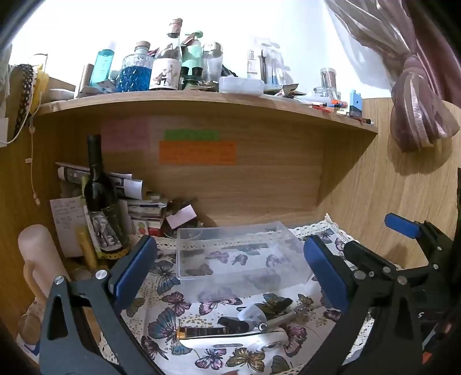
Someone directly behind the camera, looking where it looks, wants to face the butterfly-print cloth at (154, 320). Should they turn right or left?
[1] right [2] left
[2] left
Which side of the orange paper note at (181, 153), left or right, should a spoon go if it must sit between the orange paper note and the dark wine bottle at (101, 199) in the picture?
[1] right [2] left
[2] left
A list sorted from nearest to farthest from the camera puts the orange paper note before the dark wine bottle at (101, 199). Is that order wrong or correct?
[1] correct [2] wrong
[2] wrong
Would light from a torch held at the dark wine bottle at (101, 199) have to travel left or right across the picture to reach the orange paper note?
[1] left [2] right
[2] right
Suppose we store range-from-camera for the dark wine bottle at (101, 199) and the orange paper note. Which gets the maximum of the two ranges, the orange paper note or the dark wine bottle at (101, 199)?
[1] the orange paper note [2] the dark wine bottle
[1] the orange paper note
